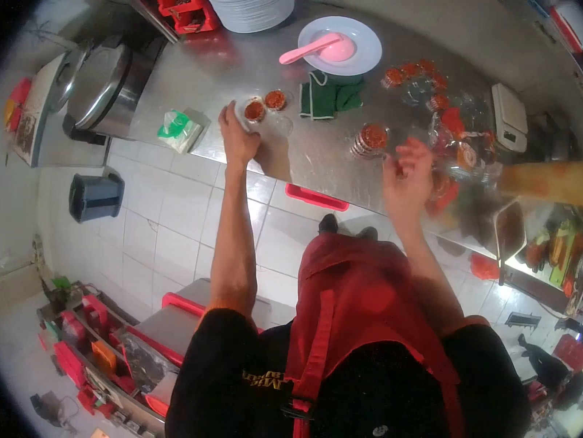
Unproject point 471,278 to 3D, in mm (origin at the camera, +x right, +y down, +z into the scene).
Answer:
(1622, 544, 1508)

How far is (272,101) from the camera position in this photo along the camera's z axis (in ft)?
1.65

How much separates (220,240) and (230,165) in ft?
0.47

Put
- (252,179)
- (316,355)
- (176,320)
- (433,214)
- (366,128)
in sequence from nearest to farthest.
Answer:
(316,355)
(366,128)
(433,214)
(176,320)
(252,179)

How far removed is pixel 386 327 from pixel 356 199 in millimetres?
344

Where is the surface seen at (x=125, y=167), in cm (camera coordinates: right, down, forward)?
(-139.5, -42.8, 146.5)

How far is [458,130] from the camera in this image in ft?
1.52

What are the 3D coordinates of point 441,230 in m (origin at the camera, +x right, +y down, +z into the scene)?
(0.422, 0.033, 0.532)

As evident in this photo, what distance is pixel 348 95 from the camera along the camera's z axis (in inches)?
19.23

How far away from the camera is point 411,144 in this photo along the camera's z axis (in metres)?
0.31

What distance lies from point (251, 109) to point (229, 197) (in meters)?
0.26

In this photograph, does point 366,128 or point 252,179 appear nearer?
point 366,128

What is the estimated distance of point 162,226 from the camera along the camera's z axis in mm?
1545

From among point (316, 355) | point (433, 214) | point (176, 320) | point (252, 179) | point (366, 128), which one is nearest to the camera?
point (316, 355)

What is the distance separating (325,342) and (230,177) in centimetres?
32.5

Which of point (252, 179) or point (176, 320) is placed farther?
point (252, 179)

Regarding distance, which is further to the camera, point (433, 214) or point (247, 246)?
point (433, 214)

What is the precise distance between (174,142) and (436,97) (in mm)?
726

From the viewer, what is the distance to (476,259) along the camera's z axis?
3.464 ft

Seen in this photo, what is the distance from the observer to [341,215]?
1.41 meters

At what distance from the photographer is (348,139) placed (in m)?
0.52

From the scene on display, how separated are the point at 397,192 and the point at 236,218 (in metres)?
0.27

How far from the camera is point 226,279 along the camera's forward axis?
352 mm
